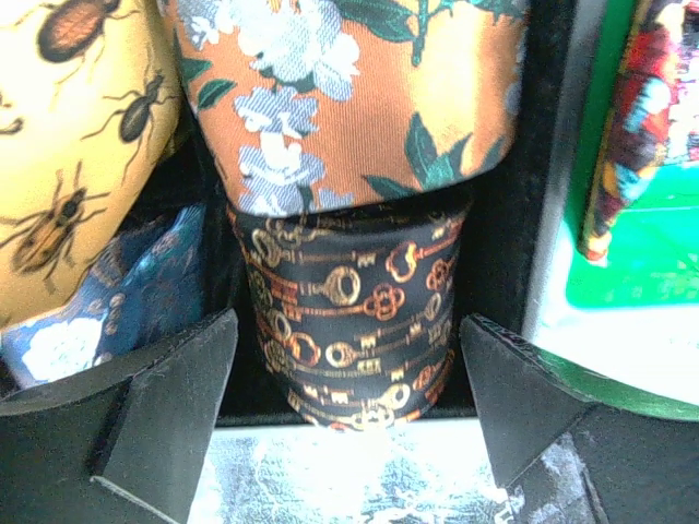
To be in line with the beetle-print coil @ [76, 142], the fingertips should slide 2.0 in left.
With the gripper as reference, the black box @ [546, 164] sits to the right.
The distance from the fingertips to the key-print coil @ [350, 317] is 1.4 in.
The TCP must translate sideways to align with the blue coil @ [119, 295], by 2.4 in left.
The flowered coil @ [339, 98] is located 3.4 in from the end effector's fingertips.
